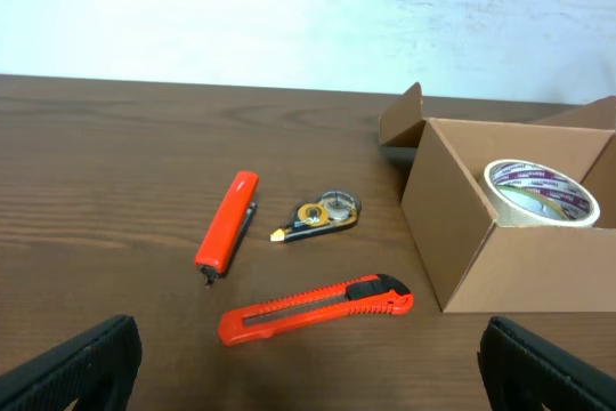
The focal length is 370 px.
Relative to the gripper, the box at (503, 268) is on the right.
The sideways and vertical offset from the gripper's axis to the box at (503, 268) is 13.4 centimeters to the right and 7.7 centimeters down.
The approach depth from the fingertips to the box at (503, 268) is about 13.7 centimeters.
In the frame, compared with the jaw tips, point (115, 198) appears higher.
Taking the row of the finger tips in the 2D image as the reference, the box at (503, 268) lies above it.
